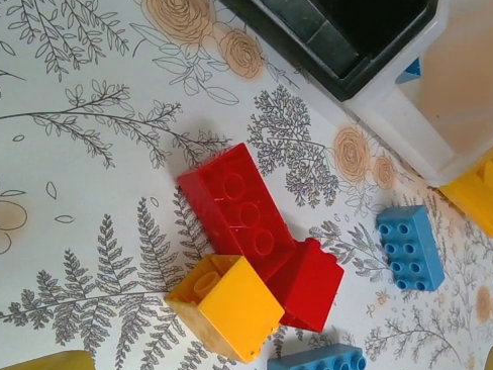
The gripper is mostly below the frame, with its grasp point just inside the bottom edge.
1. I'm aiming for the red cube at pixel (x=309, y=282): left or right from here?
Right.
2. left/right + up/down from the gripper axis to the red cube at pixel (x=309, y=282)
Right 1.2 cm, down 4.6 cm.
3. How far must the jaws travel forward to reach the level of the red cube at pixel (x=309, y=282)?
Approximately 10.1 cm.
